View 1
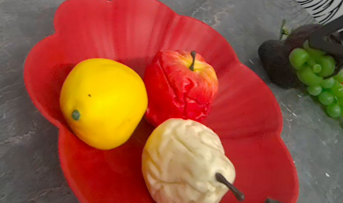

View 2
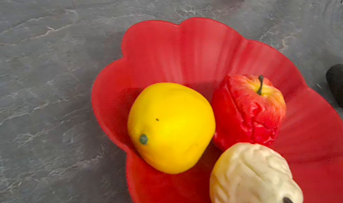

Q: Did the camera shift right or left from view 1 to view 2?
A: left
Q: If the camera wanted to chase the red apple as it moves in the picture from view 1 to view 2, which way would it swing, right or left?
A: right
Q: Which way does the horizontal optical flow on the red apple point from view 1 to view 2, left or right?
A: right
